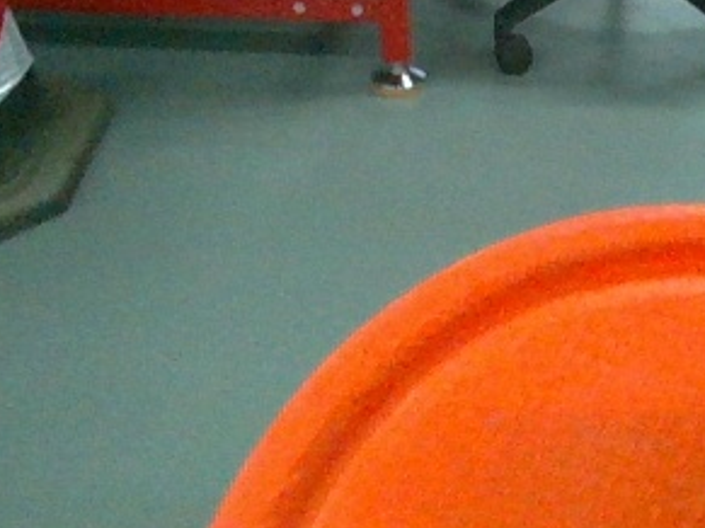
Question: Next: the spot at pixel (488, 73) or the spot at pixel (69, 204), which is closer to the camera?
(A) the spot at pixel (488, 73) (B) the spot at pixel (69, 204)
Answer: B

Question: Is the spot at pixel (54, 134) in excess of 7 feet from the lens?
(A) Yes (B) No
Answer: B

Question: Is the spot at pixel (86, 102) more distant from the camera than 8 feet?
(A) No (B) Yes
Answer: A

